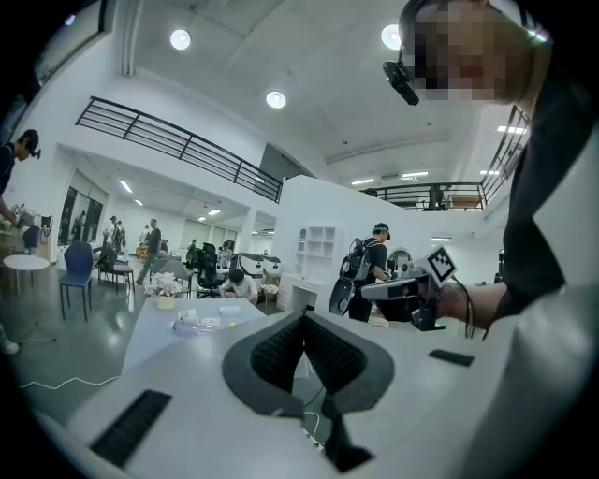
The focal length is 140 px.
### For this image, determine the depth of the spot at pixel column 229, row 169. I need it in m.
3.338 m

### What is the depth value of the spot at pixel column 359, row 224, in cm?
264.0 cm

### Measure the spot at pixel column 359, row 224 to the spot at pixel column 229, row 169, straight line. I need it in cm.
355.2 cm

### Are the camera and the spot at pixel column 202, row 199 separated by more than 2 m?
yes

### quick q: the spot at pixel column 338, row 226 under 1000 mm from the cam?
no

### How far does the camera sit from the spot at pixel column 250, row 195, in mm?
3705 mm

